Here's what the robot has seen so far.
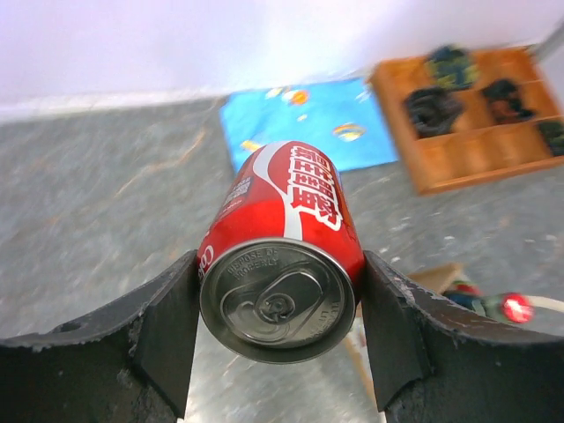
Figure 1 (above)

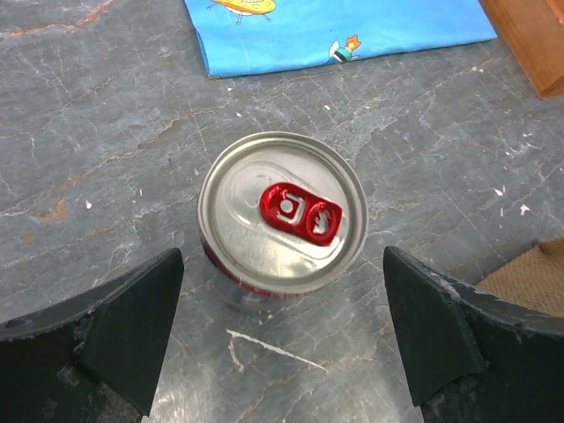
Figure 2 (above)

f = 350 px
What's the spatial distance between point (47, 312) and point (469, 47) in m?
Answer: approximately 0.392 m
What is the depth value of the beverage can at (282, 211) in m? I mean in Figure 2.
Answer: approximately 0.101 m
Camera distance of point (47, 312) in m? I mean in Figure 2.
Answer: approximately 0.084 m
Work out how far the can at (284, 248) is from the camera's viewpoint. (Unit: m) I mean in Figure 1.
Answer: approximately 0.108 m
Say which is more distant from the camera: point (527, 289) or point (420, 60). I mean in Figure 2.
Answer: point (420, 60)
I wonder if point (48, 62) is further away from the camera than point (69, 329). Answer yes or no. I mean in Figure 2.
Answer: yes
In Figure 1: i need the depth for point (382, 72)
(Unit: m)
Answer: approximately 0.636 m
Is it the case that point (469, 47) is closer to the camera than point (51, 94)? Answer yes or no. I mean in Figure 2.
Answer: no
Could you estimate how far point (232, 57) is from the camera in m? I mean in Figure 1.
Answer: approximately 0.547 m
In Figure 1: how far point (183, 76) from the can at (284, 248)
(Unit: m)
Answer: approximately 0.535 m
